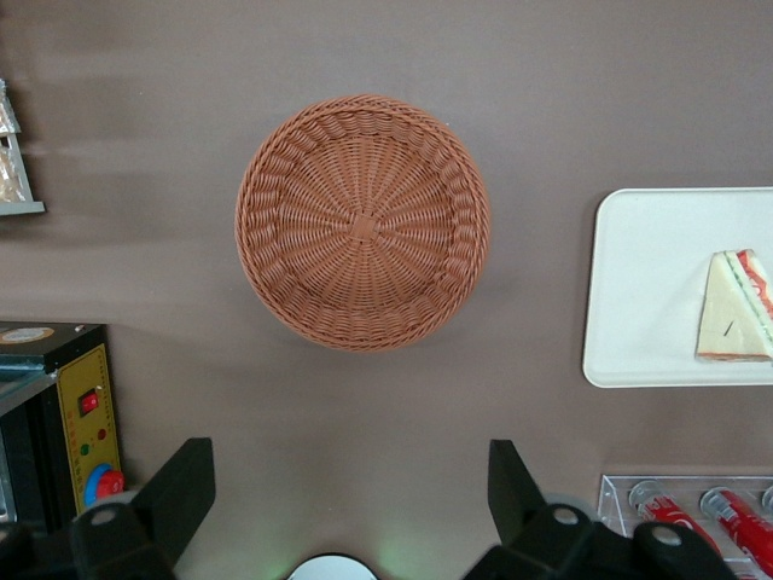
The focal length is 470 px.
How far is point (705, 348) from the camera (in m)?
0.616
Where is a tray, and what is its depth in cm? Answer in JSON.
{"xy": [639, 290], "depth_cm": 61.2}
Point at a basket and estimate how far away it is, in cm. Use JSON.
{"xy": [362, 224], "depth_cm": 57.4}
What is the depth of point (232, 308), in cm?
61.7
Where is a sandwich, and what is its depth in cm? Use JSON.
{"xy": [730, 308], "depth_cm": 57.4}
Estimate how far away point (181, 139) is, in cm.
56.6
